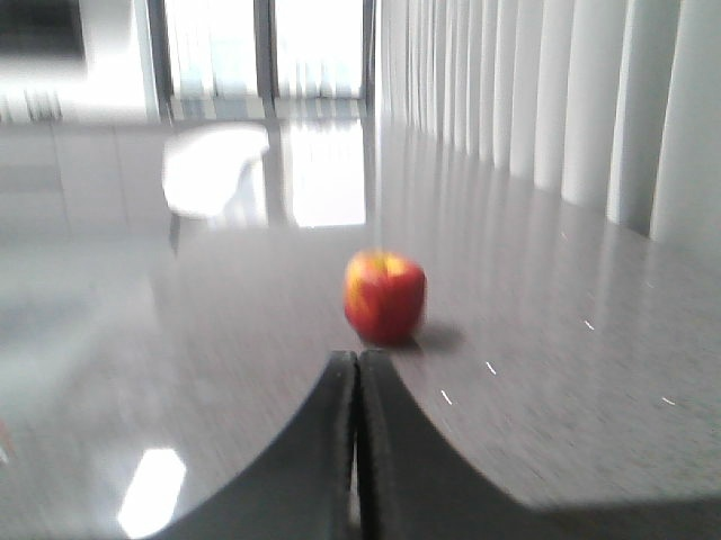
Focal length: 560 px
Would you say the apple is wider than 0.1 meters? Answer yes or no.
No.

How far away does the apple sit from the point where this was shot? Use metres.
0.448 meters.

